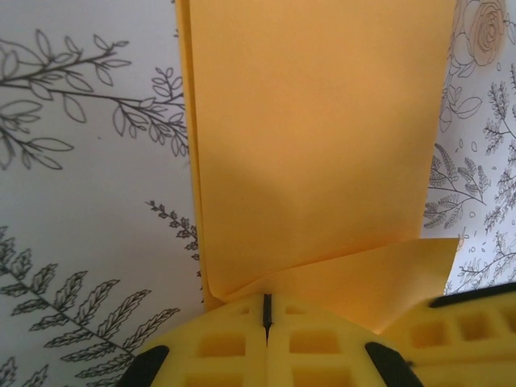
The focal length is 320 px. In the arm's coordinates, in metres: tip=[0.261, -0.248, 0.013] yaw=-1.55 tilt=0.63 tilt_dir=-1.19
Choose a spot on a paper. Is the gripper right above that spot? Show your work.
Paper: pixel (314, 100)
Spot straight below the gripper: (264, 307)
Offset right in the picture ≈ 0.016 m
Offset up in the picture ≈ 0.060 m
Picture right, in the arm's axes = (cos(yaw), sin(yaw)) = (cos(-1.55), sin(-1.55)) = (0.021, -1.000)
Picture up, in the arm's axes = (-sin(yaw), cos(yaw)) = (1.000, 0.021)
Move = offset right × picture right + offset up × picture up = 0.016 × (0.021, -1.000) + 0.060 × (1.000, 0.021) = (0.060, -0.015) m
Target = tip + move = (0.261, -0.248) + (0.060, -0.015) = (0.321, -0.263) m
Distance to move = √(0.060² + (-0.015)²) = 0.062 m
Lined up (within 0.02 m)? 0.062 ≥ 0.02, so no
